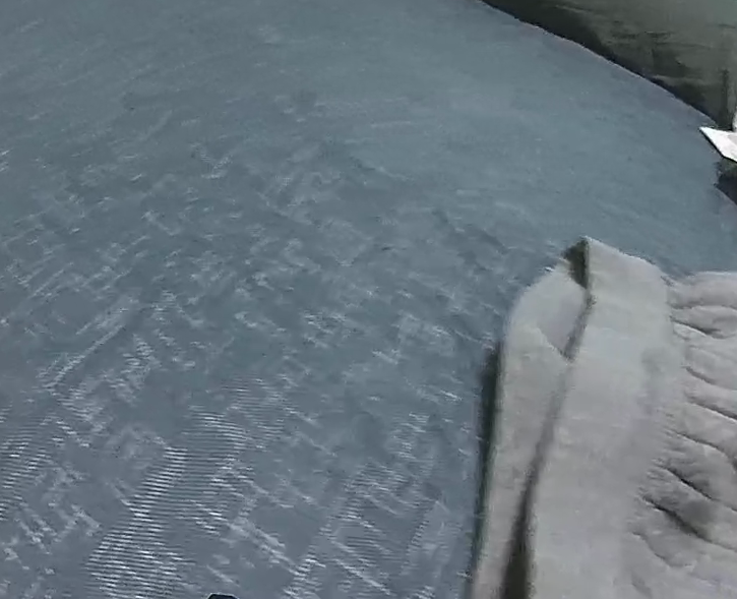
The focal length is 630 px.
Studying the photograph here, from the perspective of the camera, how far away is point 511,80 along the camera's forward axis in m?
0.557

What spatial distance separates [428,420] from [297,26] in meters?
0.403

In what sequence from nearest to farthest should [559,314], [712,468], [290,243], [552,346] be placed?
[712,468], [552,346], [559,314], [290,243]

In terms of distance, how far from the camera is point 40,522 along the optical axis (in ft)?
0.517

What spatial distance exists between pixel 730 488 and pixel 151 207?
0.271 meters

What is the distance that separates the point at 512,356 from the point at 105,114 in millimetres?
261

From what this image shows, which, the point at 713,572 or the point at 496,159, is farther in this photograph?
the point at 496,159

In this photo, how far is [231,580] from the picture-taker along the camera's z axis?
163 mm

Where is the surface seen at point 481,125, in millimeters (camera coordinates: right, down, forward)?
(79, -132, 454)

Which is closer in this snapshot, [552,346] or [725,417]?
[725,417]

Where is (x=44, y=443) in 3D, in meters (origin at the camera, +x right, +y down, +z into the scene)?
(-0.105, 0.039, 0.176)

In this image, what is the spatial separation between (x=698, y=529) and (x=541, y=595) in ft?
0.314

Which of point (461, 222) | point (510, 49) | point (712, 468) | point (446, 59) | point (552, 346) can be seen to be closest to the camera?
point (712, 468)

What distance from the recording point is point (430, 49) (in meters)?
0.552

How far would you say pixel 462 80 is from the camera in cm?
51.5

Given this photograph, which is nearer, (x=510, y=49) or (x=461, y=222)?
(x=461, y=222)

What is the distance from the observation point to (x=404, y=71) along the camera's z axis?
492 millimetres

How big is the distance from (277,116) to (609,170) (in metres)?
0.272

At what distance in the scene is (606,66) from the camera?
0.705 meters

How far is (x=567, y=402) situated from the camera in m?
0.197

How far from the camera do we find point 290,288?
0.261 m

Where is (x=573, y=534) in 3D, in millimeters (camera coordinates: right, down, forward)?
(58, 68, 164)

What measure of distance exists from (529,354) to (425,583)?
8.9cm
